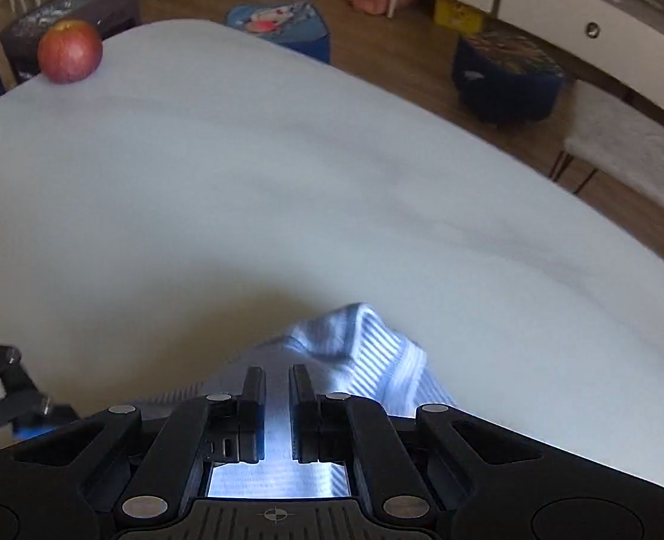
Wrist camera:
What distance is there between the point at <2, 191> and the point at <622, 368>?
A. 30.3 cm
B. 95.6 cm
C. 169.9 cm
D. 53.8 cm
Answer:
D
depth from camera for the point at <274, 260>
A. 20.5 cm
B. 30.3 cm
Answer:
B
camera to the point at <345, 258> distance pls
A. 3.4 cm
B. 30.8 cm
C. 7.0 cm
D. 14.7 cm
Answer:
B
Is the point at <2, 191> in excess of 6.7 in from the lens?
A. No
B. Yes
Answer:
B
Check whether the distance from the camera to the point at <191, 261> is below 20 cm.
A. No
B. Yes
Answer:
A
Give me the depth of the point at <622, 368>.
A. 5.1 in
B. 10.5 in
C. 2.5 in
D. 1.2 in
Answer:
B
